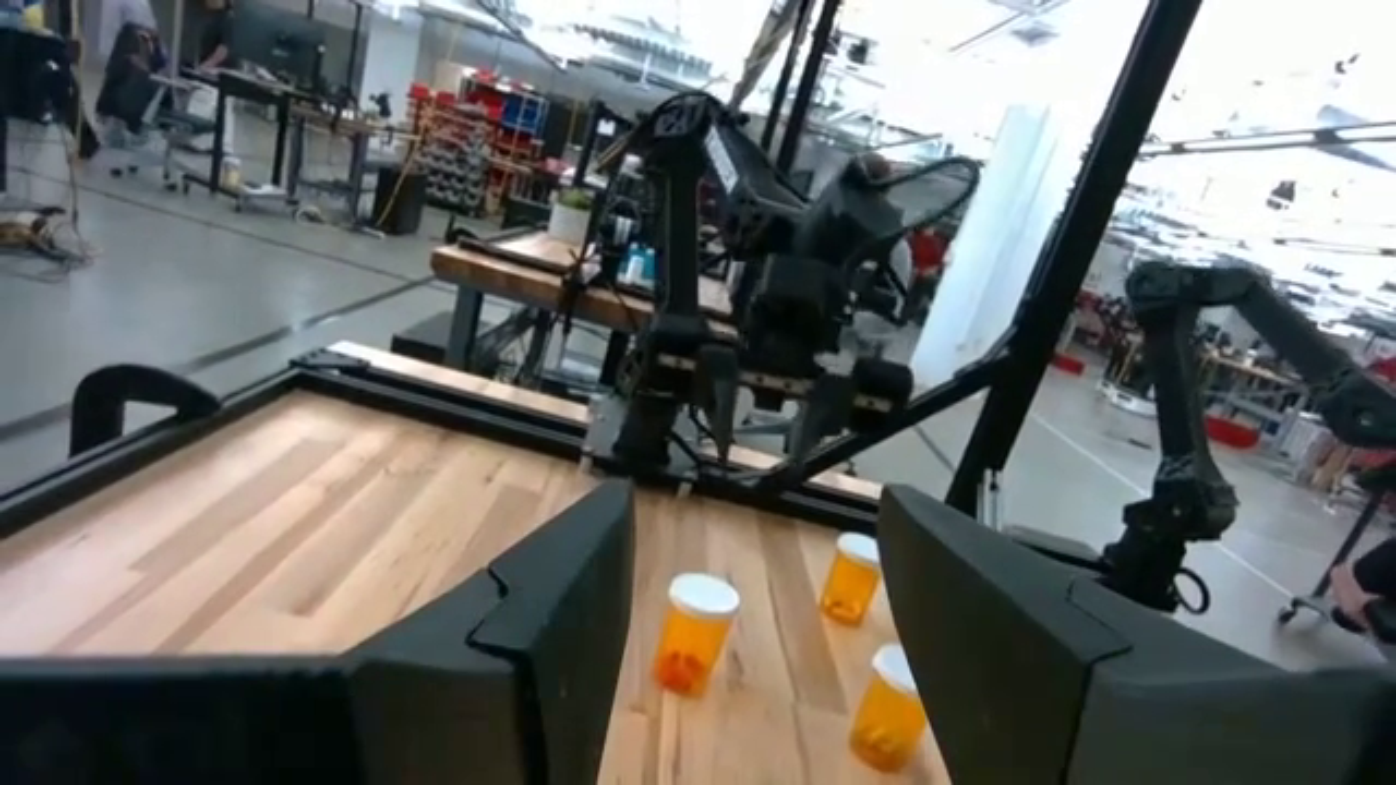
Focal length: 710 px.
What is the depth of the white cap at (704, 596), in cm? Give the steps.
True span ~ 4.6 cm
Opposite edges: (670, 596), (738, 596)
Span in the image = 738 - 670 = 68 px
Distance from the camera = focal length * true span / span in the image = 710 * 4.6 / 68 = 48.0 cm
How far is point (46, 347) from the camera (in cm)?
247.5
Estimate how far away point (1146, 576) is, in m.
0.802
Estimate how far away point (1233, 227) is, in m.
4.395
